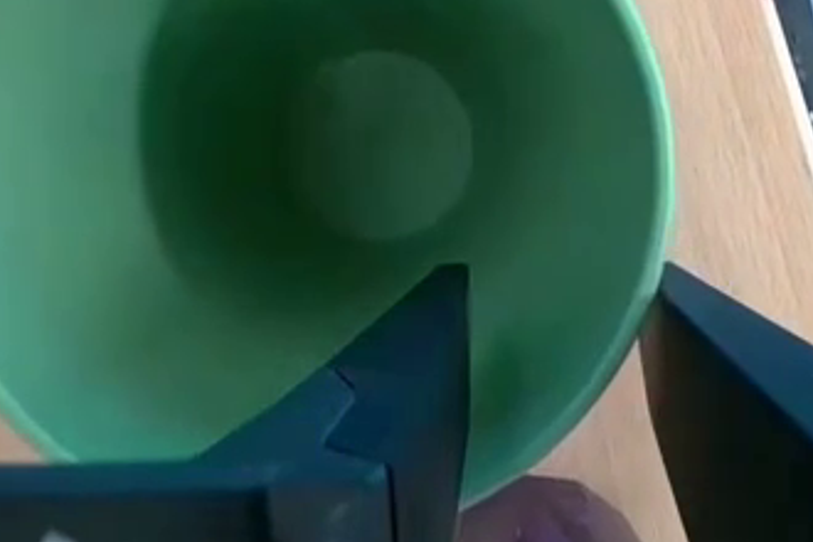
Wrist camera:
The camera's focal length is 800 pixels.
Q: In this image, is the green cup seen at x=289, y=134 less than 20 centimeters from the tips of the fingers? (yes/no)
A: yes
